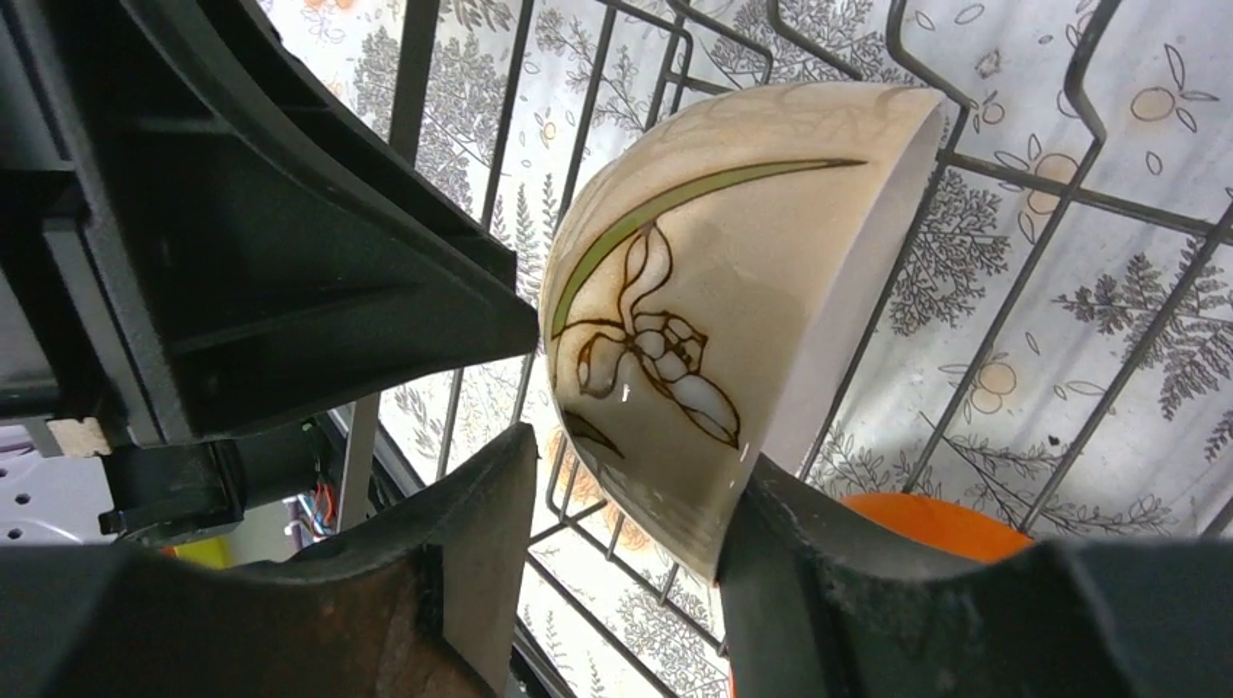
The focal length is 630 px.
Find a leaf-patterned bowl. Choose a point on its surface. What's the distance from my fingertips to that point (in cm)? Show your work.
Where the fingertips would meet: pixel (619, 433), depth ≈ 14.9 cm
Leaf-patterned bowl: pixel (726, 247), depth ≈ 10.6 cm
Ahead = object depth − fingertip depth = 10.6 − 14.9 = -4.3 cm
Right of the fingertips ≈ 1.8 cm
Down from the fingertips ≈ -3.7 cm
Total distance = √(ahead² + right² + down²) = √((-4.3)² + 1.8² + (-3.7)²) = 6.0 cm
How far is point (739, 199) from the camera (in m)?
0.106
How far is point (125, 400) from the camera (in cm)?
11.3
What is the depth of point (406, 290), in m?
0.138
